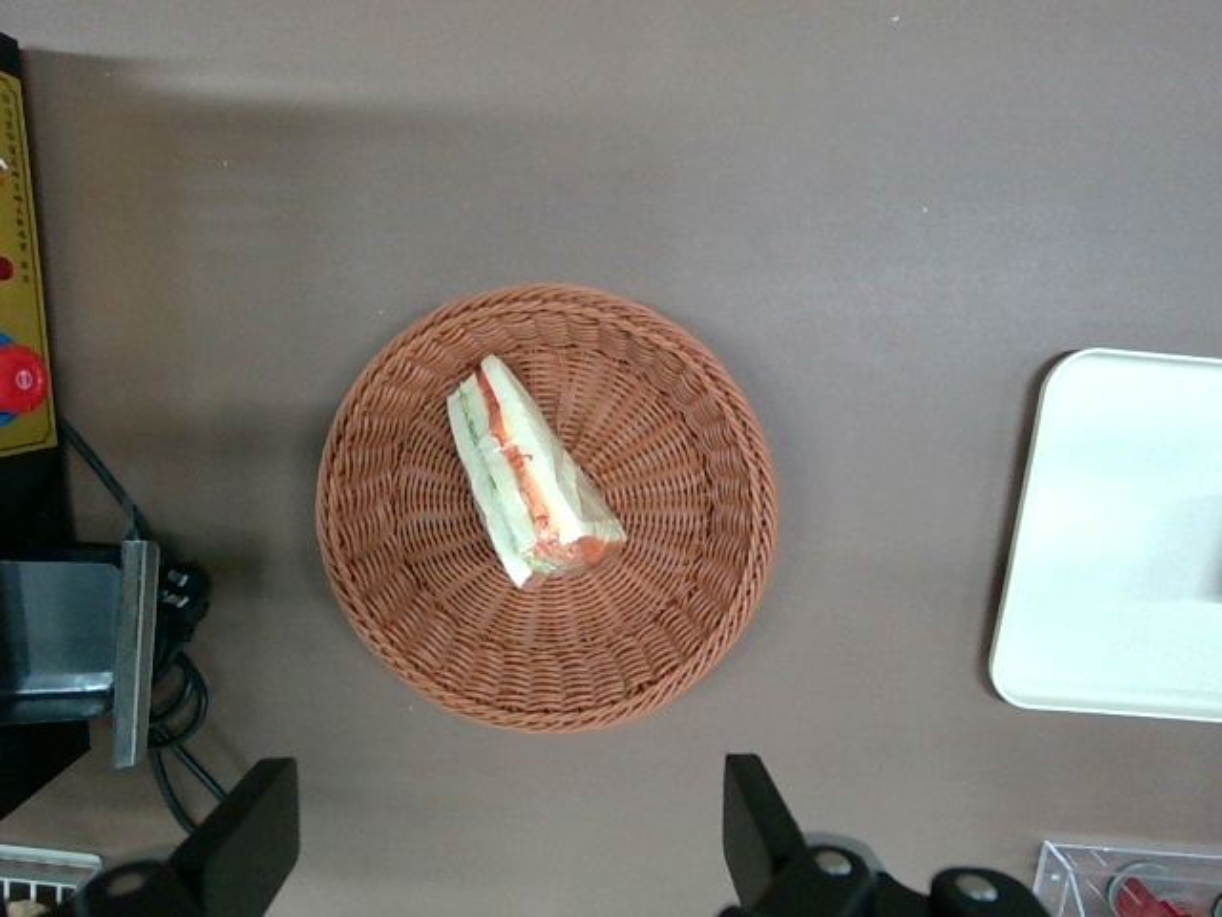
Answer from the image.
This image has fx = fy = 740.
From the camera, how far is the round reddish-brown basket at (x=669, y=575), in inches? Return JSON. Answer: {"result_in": 20.5}
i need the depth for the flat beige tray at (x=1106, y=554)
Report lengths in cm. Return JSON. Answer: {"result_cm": 53.0}
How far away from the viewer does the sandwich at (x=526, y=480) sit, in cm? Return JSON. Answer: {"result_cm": 41.4}
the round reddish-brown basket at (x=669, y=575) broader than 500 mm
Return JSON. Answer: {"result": false}
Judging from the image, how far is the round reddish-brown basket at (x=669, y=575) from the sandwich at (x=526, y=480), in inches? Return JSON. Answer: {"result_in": 6.1}
